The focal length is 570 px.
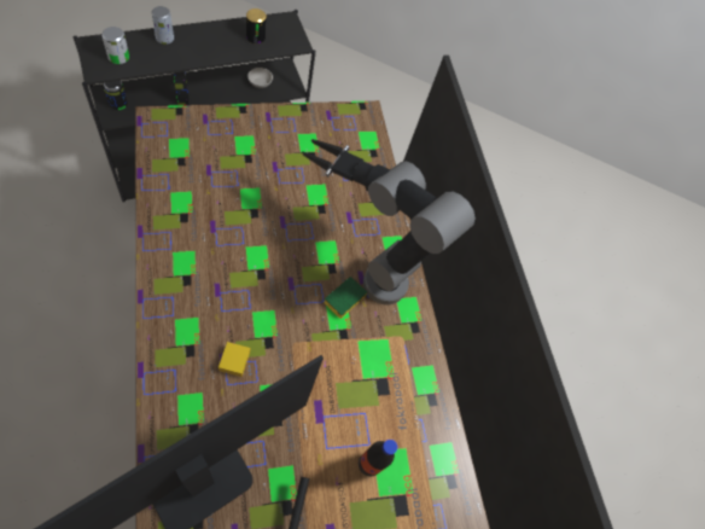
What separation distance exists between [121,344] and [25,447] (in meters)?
0.494

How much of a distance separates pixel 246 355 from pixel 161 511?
1.327 ft

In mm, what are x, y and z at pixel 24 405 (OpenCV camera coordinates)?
(-1252, 538, 2137)

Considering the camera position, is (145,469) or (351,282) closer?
(145,469)

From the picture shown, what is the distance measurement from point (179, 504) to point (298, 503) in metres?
0.275

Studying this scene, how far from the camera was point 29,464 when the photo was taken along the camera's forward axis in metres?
2.048

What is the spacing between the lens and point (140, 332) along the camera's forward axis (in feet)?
4.833

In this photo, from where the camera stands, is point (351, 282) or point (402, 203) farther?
point (351, 282)

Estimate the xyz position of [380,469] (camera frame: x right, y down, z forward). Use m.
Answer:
(0.064, 0.462, 1.294)

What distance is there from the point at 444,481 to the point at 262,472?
0.450 m

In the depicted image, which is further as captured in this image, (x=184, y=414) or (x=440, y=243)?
(x=184, y=414)

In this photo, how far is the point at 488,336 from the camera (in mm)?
1723

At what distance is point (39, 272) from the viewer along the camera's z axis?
2389 millimetres

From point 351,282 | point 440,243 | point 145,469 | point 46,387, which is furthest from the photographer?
point 46,387

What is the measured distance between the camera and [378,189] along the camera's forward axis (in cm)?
139.4

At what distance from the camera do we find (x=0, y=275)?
92.68 inches

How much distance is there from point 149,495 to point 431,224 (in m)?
0.801

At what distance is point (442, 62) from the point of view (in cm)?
188.7

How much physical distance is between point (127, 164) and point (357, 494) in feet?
5.680

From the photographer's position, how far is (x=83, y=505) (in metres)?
0.892

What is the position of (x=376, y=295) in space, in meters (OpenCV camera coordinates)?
(0.066, 0.086, 1.598)

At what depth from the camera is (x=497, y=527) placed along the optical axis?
1.765m

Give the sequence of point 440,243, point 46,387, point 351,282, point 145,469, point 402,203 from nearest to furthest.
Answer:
point 145,469
point 440,243
point 402,203
point 351,282
point 46,387
